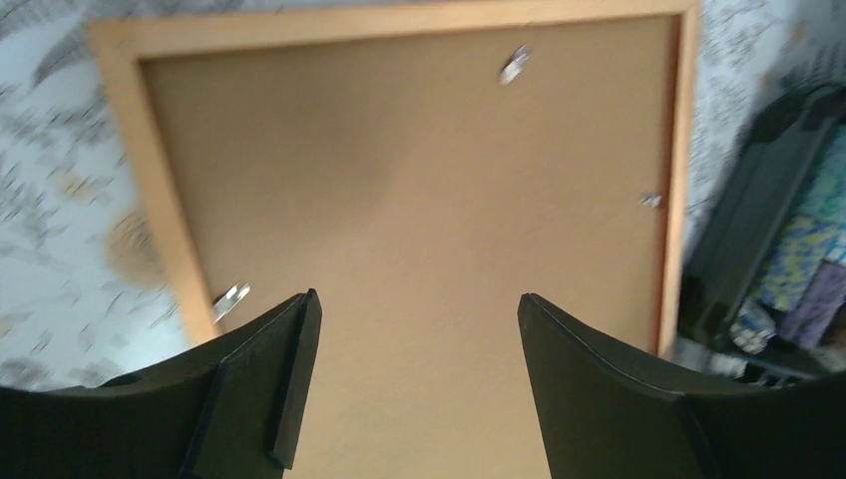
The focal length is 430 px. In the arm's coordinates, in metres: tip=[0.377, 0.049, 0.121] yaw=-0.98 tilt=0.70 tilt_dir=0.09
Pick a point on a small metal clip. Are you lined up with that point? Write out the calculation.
Small metal clip: at (224, 303)
Going straight down, the gripper lands at: (352, 231)
Offset right in the image ≈ -0.070 m
Offset up in the image ≈ -0.031 m
Image right, in the arm's axes = (cos(yaw), sin(yaw)) = (cos(-0.98), sin(-0.98)) = (0.557, -0.830)
Image up, in the arm's axes = (-sin(yaw), cos(yaw)) = (0.830, 0.557)
Move = offset right × image right + offset up × image up = -0.070 × (0.557, -0.830) + (-0.031) × (0.830, 0.557) = (-0.065, 0.041) m
Target = tip + move = (0.377, 0.049) + (-0.065, 0.041) = (0.312, 0.090) m
Length of the move = √((-0.065)² + 0.041²) = 0.077 m
Lined up (within 0.02 m)? 0.077 ≥ 0.02, so no
